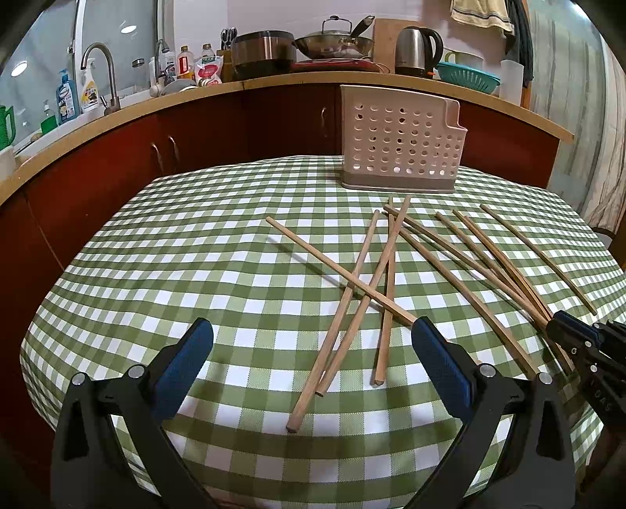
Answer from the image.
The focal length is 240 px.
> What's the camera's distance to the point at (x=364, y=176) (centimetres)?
32.2 centimetres
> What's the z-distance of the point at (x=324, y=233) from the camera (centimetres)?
25.1 centimetres
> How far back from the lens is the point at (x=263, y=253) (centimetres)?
22.9 centimetres
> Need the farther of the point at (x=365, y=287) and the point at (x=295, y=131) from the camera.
the point at (x=295, y=131)
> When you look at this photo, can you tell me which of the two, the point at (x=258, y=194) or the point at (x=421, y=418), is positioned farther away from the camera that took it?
the point at (x=258, y=194)
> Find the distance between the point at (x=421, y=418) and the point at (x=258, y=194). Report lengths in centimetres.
31.6 centimetres
